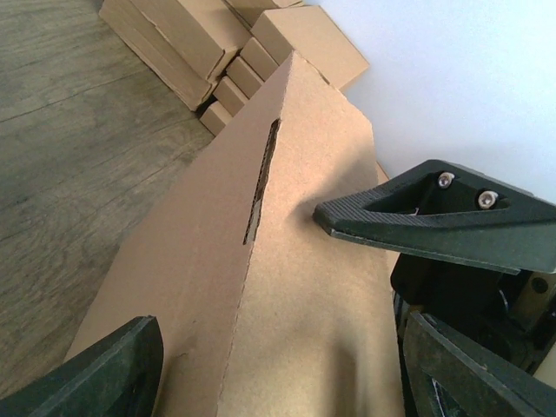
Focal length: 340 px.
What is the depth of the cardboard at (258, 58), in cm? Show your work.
Physical span ≈ 2.9 cm
Edges: (250, 66), (266, 52)
Span in pixels = sqrt((266 - 250)^2 + (66 - 52)^2) = 21 px
Depth = focal length * physical span / span in pixels = 340 * 2.9 / 21 = 47.0 cm
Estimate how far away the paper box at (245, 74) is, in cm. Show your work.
Physical span ≈ 3.0 cm
Edges: (236, 84), (252, 69)
Span in pixels = sqrt((252 - 236)^2 + (84 - 69)^2) = 22 px
Depth = focal length * physical span / span in pixels = 340 * 3.0 / 22 = 46.4 cm
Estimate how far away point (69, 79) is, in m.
0.390
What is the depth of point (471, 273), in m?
0.146
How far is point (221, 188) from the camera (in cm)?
15.5
